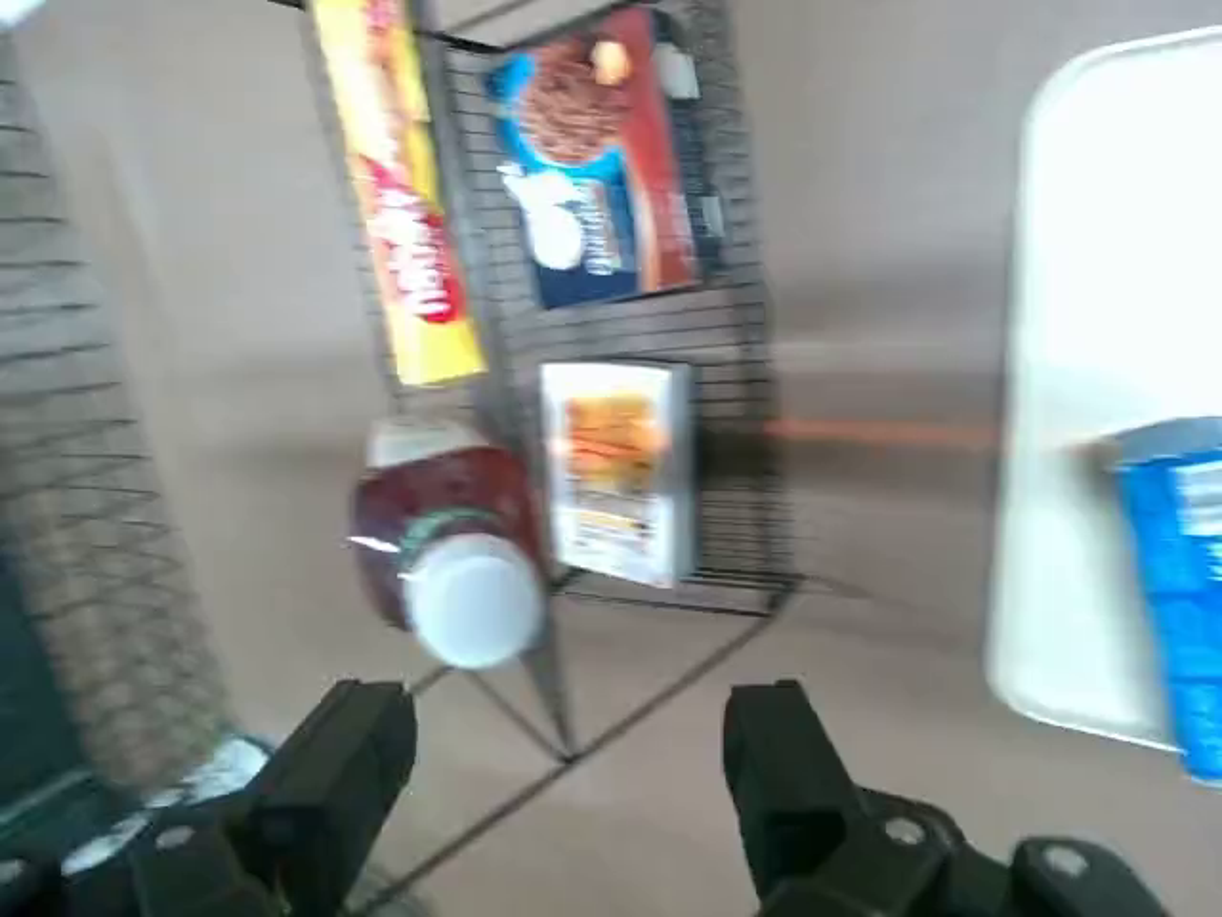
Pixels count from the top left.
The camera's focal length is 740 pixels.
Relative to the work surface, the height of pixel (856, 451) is 0 millimeters.
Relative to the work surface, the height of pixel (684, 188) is 58 millimeters.
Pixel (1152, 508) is 56 millimeters above the work surface.
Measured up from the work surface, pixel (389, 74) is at 213 millimeters.
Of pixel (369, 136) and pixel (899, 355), pixel (899, 355) is lower.
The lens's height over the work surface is 467 millimeters.
